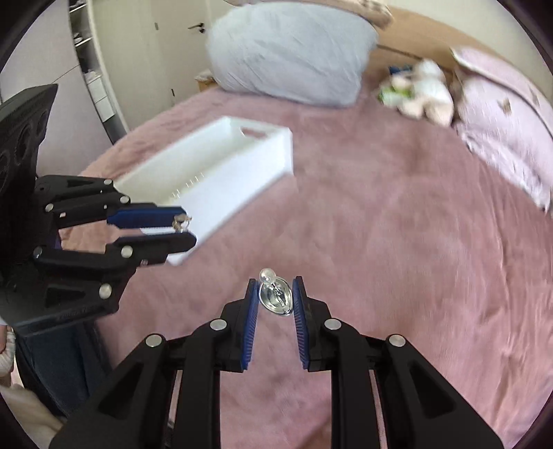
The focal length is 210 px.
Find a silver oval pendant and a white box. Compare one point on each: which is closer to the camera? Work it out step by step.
Silver oval pendant: pixel (275, 292), depth ≈ 11.4 cm
White box: pixel (214, 170), depth ≈ 27.0 cm
Comparison: 11.4 < 27.0
Answer: silver oval pendant
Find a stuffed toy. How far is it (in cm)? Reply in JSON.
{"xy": [421, 88], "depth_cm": 52.0}
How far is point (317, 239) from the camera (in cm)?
29.7
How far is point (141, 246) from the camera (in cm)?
10.6
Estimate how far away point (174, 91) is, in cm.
195.1
